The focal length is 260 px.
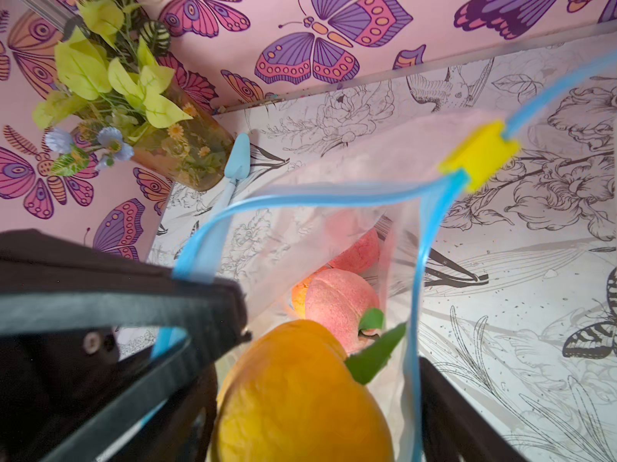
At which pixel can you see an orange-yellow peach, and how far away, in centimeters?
(303,396), 7.7 centimeters

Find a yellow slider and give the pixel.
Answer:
(477, 158)

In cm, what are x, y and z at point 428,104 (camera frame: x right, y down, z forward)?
(17.0, -16.6, 36.0)

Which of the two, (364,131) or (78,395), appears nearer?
(78,395)

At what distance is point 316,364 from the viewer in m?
0.084

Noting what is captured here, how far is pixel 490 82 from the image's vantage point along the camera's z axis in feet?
1.071

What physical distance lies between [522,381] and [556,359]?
0.110ft

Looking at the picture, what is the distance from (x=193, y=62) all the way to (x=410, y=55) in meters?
0.434

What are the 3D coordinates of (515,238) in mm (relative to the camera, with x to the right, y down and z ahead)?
(217, 8, 269)

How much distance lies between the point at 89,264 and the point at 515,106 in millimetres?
413

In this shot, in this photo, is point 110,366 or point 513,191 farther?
point 513,191

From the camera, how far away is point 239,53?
0.491 metres

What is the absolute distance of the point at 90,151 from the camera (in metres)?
0.394

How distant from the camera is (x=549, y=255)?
25.1 centimetres

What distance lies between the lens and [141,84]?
342 mm

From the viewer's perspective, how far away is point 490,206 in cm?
28.8

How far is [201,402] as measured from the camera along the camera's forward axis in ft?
0.276

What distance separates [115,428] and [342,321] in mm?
173

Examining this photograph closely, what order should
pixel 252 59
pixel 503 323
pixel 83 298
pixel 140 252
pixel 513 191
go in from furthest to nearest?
pixel 140 252, pixel 252 59, pixel 513 191, pixel 503 323, pixel 83 298
